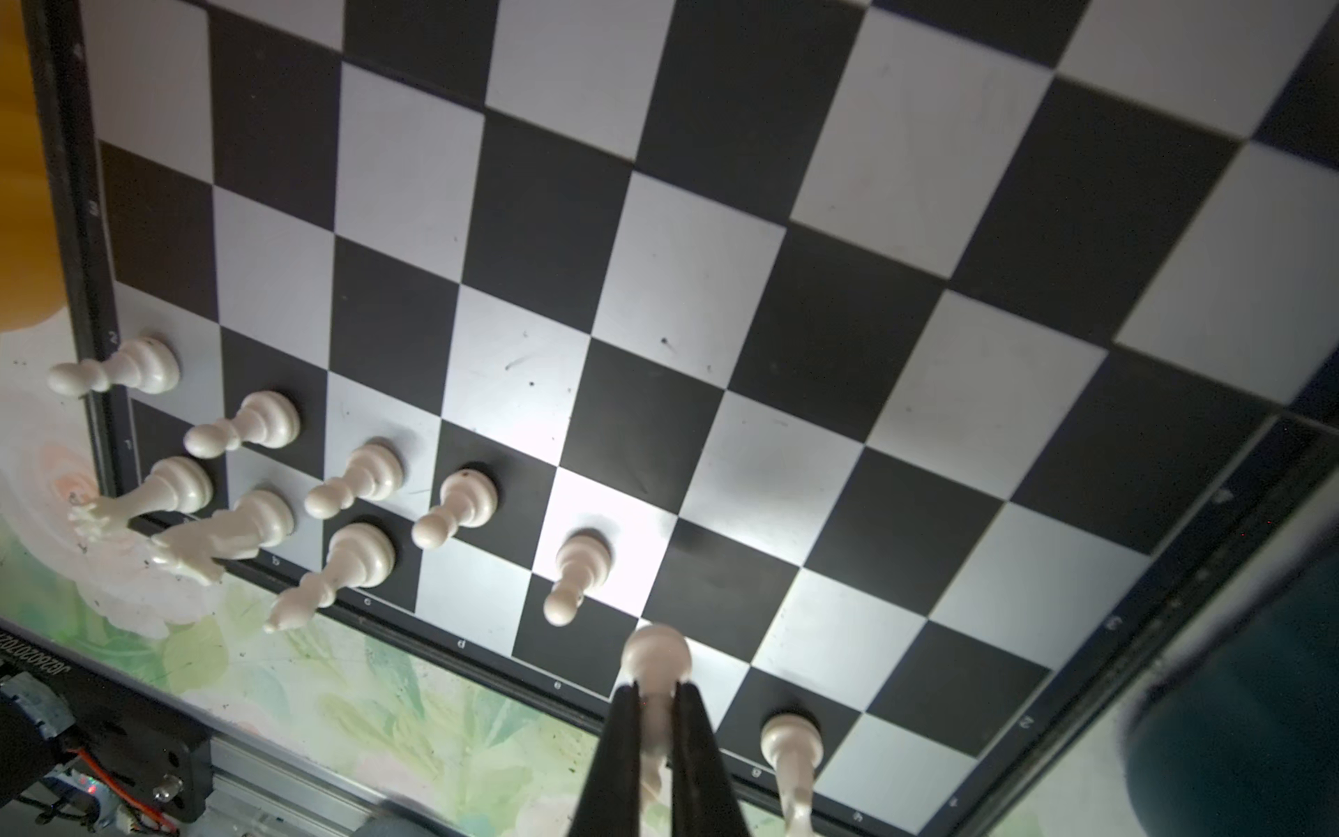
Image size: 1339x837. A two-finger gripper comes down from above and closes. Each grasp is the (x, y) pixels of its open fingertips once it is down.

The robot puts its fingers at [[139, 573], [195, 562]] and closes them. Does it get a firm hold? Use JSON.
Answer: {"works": false, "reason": "misses"}

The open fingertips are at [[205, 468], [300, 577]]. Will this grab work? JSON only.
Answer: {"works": true}

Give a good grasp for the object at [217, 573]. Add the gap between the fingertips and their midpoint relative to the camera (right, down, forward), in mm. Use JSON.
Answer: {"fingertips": [[189, 451], [308, 597]], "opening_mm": 55, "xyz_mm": [-129, 25, 149]}

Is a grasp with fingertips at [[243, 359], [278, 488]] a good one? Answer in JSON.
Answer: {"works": true}

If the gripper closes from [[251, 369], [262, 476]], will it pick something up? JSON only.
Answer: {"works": true}

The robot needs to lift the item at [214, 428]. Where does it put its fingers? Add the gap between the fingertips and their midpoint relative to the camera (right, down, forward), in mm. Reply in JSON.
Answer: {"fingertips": [[211, 416], [324, 435]], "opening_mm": 38, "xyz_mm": [-114, -5, 137]}

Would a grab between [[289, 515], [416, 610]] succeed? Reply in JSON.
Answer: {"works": true}

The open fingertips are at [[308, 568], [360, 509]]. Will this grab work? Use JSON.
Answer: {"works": true}

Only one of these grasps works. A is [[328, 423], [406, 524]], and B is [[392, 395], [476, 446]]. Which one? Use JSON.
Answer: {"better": "A", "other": "misses"}

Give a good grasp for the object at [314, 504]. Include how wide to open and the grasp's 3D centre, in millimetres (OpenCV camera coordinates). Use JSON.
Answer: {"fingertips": [[351, 423], [388, 527]], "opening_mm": 31, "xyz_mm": [-83, 9, 136]}

